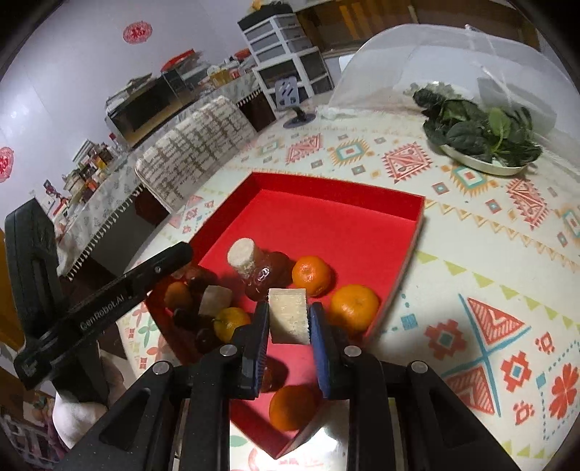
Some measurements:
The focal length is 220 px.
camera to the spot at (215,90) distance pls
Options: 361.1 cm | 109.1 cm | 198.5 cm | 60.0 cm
109.1 cm
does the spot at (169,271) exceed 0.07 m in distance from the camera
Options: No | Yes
Yes
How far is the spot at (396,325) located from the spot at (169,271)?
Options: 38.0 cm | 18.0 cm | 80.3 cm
18.0 cm
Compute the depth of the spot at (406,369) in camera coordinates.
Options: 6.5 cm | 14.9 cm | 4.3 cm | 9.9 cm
6.5 cm
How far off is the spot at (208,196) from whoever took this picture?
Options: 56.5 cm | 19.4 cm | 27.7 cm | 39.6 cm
39.6 cm
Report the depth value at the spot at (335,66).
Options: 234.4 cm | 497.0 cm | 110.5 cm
110.5 cm
